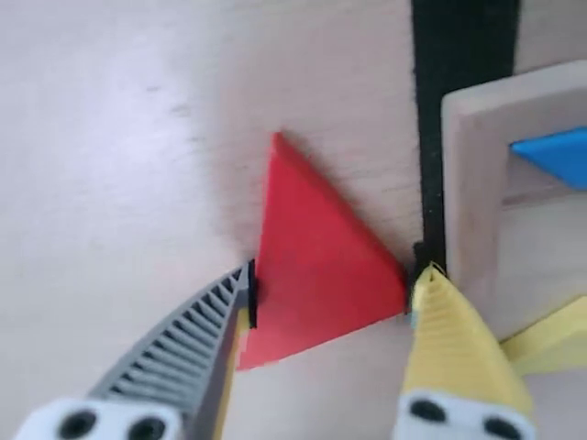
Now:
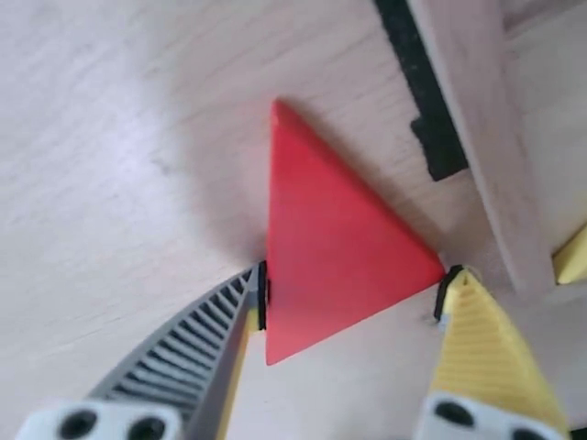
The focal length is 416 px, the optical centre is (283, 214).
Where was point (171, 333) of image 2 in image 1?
on the gripper
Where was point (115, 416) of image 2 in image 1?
on the gripper
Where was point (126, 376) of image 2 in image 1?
on the gripper
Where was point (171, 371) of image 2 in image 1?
moved
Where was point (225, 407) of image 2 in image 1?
on the gripper
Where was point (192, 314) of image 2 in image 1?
on the gripper
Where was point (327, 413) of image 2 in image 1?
out of view
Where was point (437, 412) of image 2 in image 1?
on the gripper
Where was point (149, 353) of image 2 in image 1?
on the gripper
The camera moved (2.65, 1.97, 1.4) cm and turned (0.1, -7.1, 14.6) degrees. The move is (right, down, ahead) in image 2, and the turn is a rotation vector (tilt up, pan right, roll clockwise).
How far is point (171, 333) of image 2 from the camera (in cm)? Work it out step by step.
In image 1: it moves with the camera, so can't triangulate
Depth by eye ≈ 9.3 cm
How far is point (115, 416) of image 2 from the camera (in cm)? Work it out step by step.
In image 1: it moves with the camera, so can't triangulate
Depth by eye ≈ 6.9 cm
